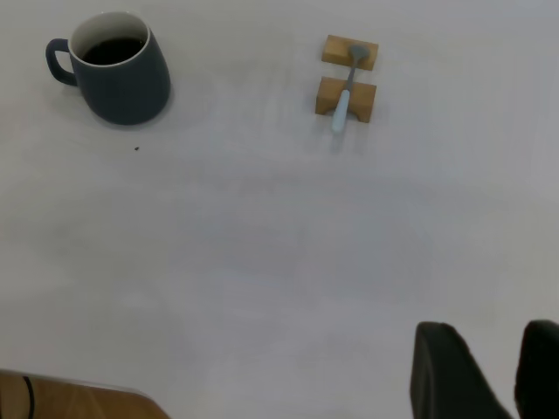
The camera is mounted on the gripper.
Pulling the cup to centre it in the picture: is the trailing edge its right or left side?
left
To set a sponge in the opposite half of the image from the cup, should the robot put it in the left or right half?
right
